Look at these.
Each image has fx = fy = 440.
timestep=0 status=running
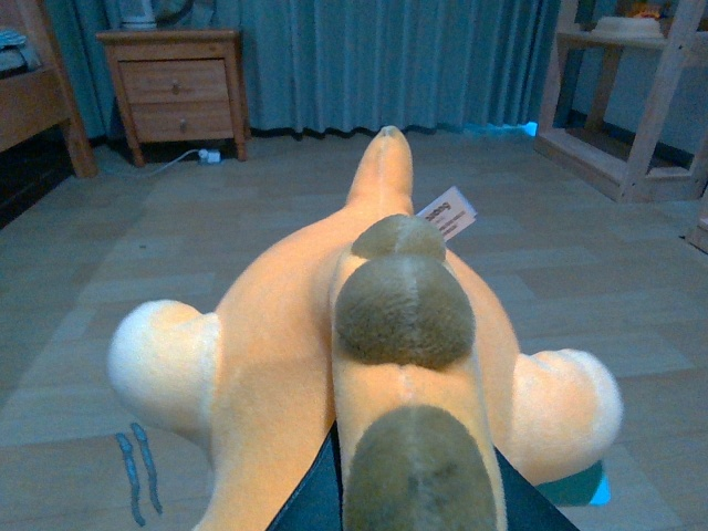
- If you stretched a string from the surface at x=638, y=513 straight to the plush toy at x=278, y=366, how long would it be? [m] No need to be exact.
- The distance is about 0.70 m.
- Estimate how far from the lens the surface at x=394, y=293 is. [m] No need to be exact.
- 0.07 m or so.
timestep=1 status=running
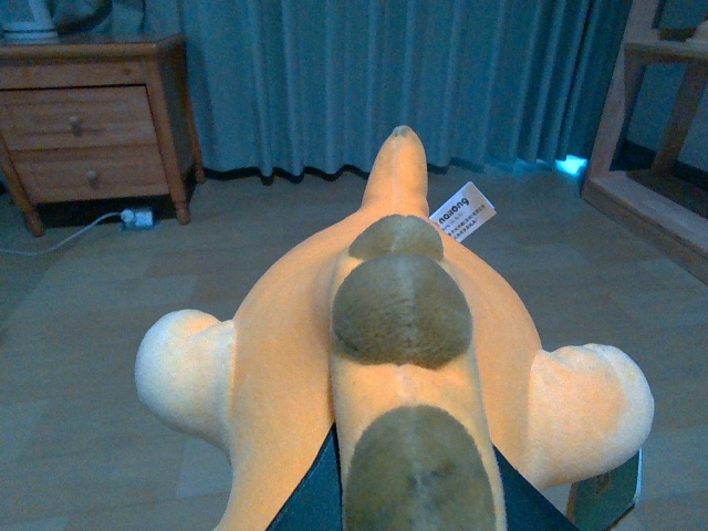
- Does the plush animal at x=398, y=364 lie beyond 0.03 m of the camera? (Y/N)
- Y
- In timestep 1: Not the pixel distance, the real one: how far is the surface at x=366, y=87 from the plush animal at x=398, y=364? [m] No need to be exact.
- Around 1.62 m.
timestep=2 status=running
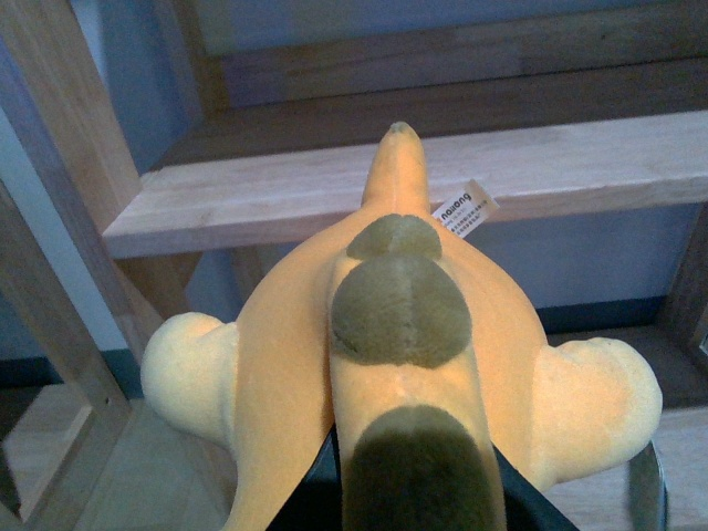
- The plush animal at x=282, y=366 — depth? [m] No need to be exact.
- It's about 0.12 m away.
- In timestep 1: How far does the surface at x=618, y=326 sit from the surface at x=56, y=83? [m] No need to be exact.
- The distance is about 1.49 m.
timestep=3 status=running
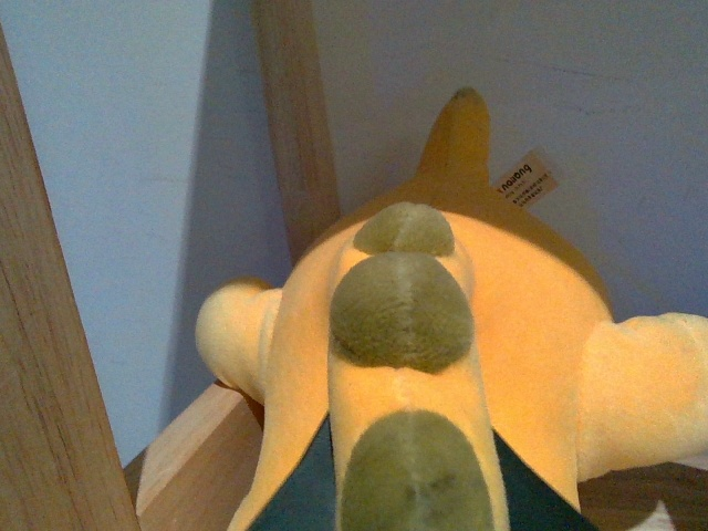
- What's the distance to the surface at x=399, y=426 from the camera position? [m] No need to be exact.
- Looks like 0.06 m.
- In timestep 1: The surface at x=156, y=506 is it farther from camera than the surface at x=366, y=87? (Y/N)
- N
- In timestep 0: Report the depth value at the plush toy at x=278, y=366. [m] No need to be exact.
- Close to 0.12 m.
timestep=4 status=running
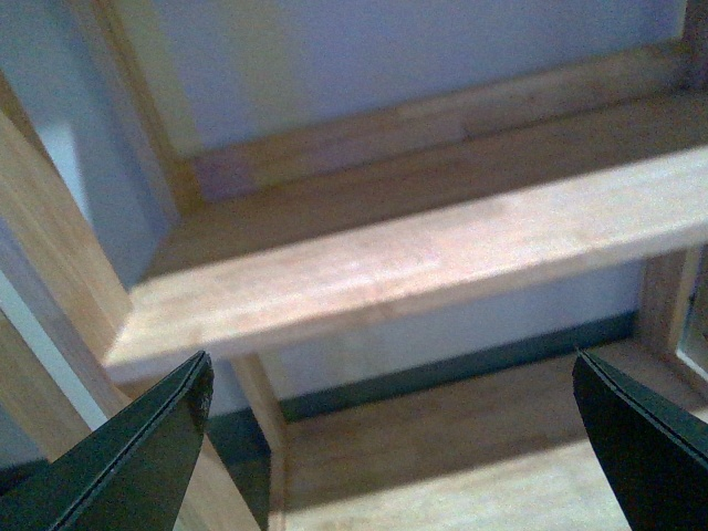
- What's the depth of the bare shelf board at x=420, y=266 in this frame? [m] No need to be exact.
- 0.30 m.
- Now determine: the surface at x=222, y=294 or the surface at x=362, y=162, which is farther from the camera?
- The surface at x=362, y=162 is further away.
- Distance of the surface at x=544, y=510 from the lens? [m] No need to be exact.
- Somewhere near 0.54 m.
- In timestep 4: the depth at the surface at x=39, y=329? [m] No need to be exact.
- Roughly 0.25 m from the viewpoint.
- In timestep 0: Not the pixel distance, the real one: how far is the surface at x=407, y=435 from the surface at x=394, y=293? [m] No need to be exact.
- ~0.02 m
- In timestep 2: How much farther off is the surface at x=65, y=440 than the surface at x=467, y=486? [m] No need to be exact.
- My estimate is 0.58 m.
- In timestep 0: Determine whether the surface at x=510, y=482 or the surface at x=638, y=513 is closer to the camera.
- I'd say the surface at x=510, y=482.
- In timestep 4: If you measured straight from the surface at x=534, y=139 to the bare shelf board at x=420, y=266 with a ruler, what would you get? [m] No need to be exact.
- Best guess: 0.26 m.
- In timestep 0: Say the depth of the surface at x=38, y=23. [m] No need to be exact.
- 1.53 m or so.
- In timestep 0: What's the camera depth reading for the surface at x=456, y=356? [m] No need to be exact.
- The depth is 0.07 m.
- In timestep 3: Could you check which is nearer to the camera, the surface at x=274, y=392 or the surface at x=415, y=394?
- The nearer one is the surface at x=415, y=394.
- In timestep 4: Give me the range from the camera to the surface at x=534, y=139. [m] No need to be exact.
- About 0.47 m from the camera.
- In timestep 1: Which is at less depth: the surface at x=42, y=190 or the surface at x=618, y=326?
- Looks like the surface at x=618, y=326.
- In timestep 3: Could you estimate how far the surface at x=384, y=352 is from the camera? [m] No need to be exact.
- Somewhere near 0.07 m.
